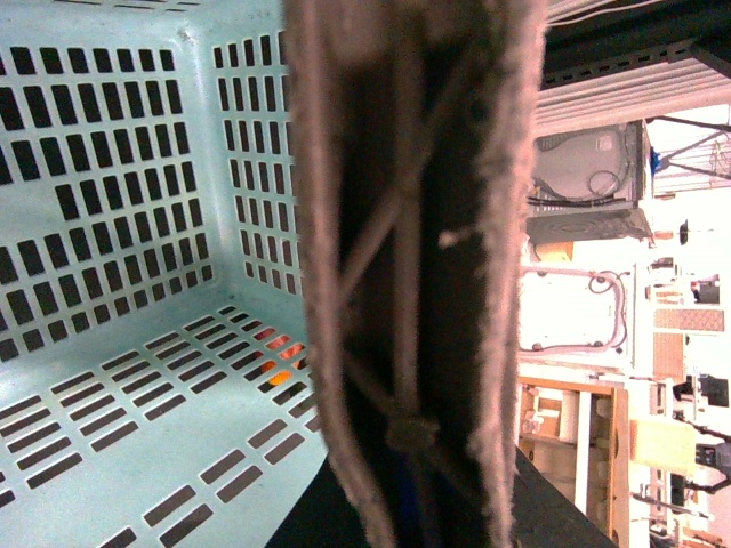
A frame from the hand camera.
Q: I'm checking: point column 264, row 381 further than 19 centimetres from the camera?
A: yes
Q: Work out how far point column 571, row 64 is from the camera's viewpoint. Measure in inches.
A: From where the picture was taken, point column 571, row 64 is about 27.6 inches away.
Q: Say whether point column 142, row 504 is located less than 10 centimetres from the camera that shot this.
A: no
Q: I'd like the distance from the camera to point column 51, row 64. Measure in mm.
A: From where the picture was taken, point column 51, row 64 is about 241 millimetres away.
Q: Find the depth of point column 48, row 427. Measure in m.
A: The range from the camera to point column 48, row 427 is 0.256 metres.
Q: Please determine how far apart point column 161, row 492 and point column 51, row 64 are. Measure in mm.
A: The direct distance between point column 161, row 492 and point column 51, row 64 works out to 232 millimetres.
